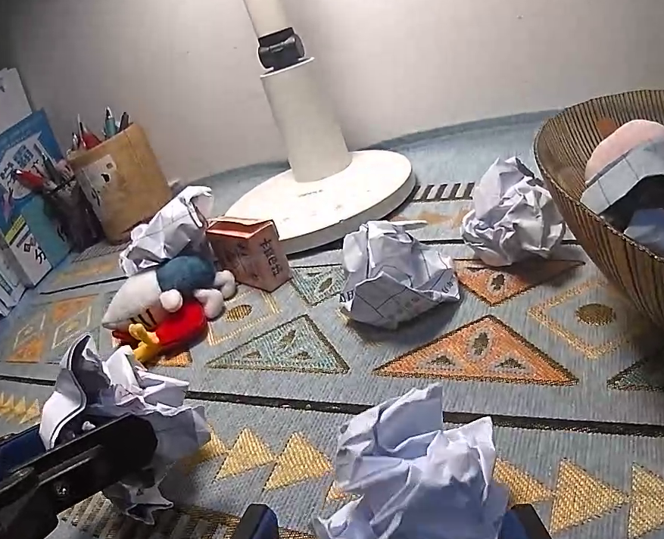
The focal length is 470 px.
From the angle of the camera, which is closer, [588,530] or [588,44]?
[588,530]

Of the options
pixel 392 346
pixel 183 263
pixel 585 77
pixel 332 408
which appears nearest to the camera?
pixel 332 408

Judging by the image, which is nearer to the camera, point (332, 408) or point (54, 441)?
point (54, 441)

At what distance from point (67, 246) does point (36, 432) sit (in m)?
0.523

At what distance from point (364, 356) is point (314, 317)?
1.94 inches

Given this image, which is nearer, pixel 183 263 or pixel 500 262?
pixel 500 262

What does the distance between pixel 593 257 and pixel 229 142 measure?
1.409 ft

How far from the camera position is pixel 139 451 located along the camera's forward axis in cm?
13.5

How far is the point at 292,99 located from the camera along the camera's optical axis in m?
0.354

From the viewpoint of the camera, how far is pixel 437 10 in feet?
1.129

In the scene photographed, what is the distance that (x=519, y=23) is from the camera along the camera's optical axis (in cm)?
32.3

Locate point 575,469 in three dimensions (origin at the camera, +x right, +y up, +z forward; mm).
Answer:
(81, -63, 129)

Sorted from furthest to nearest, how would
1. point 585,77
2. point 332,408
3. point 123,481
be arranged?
1. point 585,77
2. point 332,408
3. point 123,481

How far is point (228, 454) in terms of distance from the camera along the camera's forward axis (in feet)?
0.614

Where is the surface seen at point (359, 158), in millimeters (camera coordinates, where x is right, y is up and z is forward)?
(22, 98, 402)

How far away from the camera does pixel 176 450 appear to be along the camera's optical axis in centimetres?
14.9

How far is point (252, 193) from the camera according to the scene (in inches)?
16.30

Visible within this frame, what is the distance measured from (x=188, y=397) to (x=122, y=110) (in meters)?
0.441

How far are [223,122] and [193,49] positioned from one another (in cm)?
9.2

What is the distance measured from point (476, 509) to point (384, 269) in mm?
130

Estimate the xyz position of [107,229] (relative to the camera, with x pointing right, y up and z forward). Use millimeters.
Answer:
(-262, 60, 506)

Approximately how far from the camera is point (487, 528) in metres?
0.097

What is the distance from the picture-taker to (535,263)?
0.231 meters
